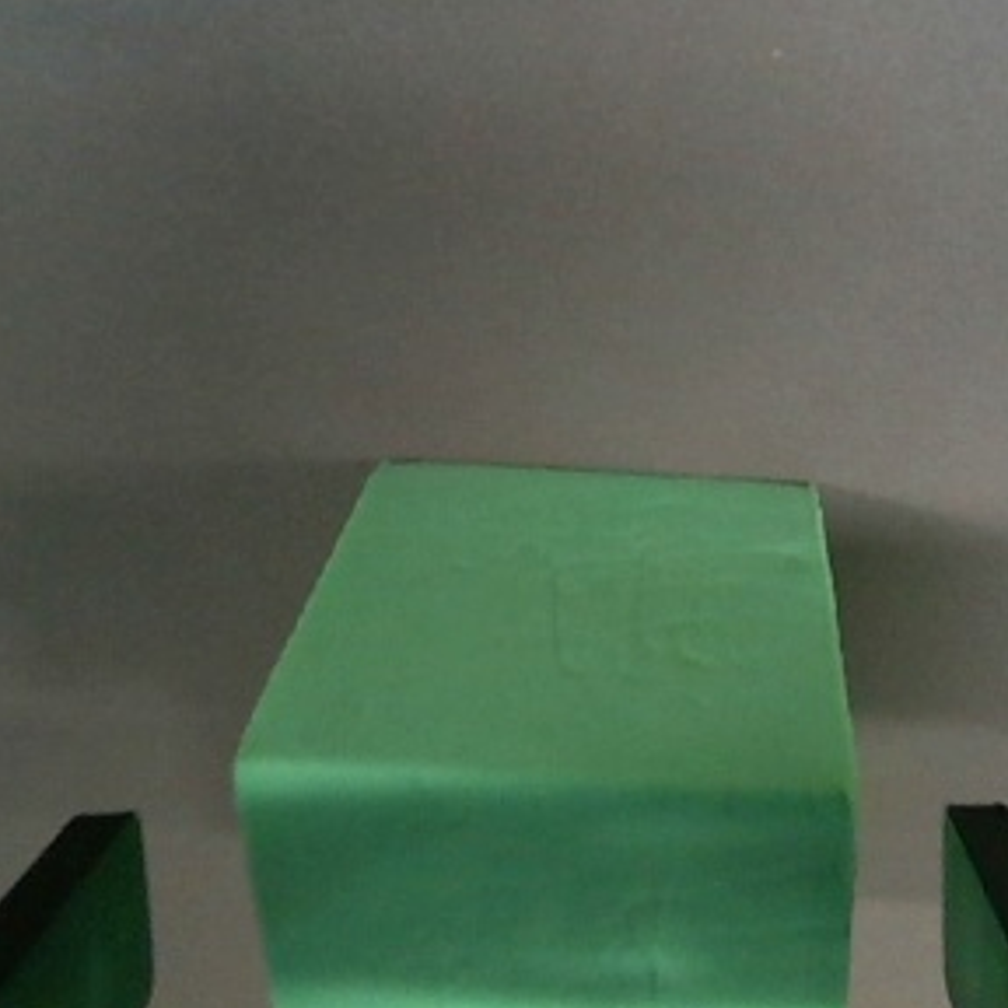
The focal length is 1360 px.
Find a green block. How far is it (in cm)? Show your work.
Pixel: (547, 764)
Endpoints: (243, 817), (852, 817)
Size in pixels = 852 - 243 = 609 px
Actual size ≈ 5.5 cm
Depth = focal length × actual size / size in pixels = 1360 × 5.5 / 609 = 12.3 cm
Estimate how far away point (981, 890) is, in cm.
13.0
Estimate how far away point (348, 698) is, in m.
0.130
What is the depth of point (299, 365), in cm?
17.5
